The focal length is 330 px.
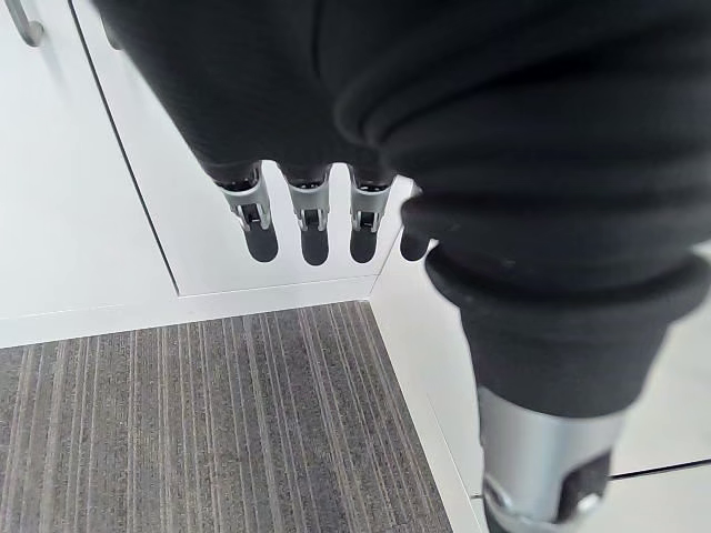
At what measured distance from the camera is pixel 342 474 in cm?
58.5

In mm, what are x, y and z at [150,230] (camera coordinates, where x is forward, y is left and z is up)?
(536, 340, 73)

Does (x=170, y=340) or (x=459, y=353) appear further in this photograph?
(x=170, y=340)

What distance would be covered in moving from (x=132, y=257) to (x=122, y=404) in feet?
0.849

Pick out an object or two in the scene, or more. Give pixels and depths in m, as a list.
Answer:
- white cupboard [67,167]: 0.439 m

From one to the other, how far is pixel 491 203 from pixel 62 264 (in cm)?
69.6

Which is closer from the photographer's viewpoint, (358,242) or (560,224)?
(560,224)

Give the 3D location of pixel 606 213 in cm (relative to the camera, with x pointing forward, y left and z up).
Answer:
(5.0, -3.6, 0.9)

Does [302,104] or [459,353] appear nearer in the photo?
[302,104]

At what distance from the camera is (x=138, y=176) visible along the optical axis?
0.472 metres

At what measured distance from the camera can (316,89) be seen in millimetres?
65

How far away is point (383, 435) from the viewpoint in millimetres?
635

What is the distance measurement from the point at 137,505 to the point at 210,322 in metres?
0.321

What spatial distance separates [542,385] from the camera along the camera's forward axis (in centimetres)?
6.5

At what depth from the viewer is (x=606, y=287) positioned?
0.186 ft

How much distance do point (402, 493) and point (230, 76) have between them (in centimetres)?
67.0

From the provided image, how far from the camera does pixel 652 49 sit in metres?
0.043

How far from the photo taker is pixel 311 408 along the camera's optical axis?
25.24 inches
